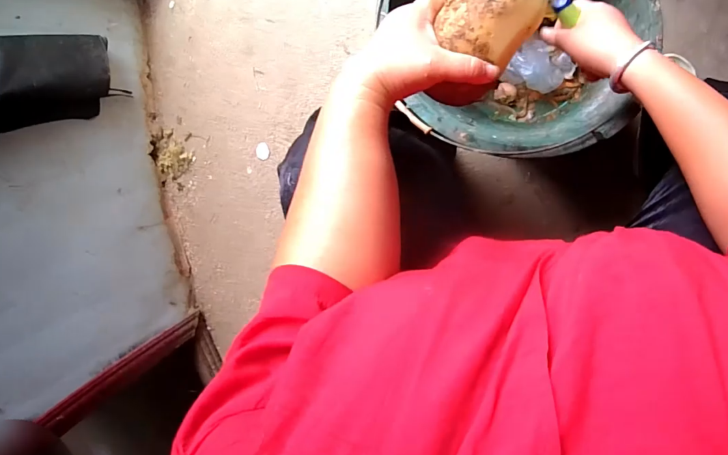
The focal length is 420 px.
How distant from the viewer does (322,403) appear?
0.193 meters

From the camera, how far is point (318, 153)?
0.311 metres

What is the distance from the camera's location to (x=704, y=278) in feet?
0.554

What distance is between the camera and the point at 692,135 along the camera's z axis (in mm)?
240

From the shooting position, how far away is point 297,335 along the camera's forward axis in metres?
0.237

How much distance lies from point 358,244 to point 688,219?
0.299 m

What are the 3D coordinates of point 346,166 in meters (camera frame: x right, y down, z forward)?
(-0.013, -0.042, 0.298)

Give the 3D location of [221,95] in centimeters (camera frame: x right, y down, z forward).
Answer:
(-36.5, -30.6, 95.6)

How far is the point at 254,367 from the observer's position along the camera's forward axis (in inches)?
9.07

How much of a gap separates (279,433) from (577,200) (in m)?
0.710

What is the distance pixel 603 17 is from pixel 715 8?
557 millimetres

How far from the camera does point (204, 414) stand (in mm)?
215

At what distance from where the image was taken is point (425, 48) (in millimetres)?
297

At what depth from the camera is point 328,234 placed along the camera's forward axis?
291 millimetres

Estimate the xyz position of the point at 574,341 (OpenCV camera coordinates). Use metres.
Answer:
(0.097, 0.056, 0.176)

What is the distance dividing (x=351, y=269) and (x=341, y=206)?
0.044 m
